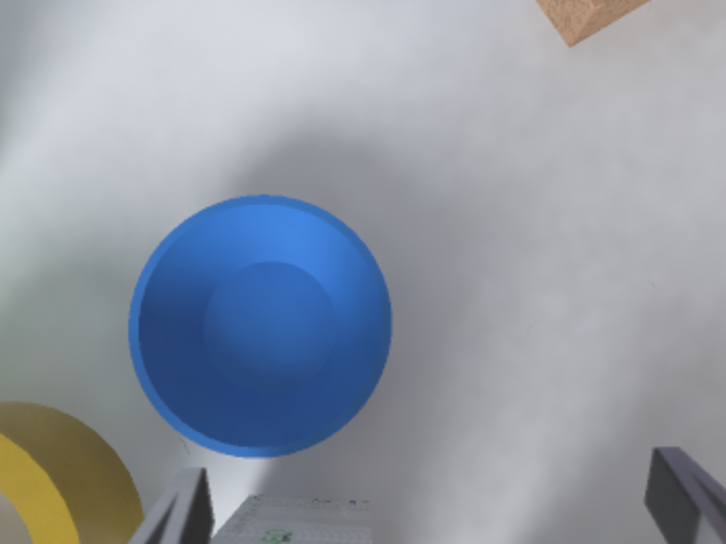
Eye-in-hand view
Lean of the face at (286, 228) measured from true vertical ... 36°
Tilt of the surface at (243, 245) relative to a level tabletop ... 51°
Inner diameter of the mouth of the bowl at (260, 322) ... 0.075 m
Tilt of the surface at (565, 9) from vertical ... 0°
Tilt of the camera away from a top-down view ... 8°
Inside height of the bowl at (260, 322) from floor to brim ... 0.020 m
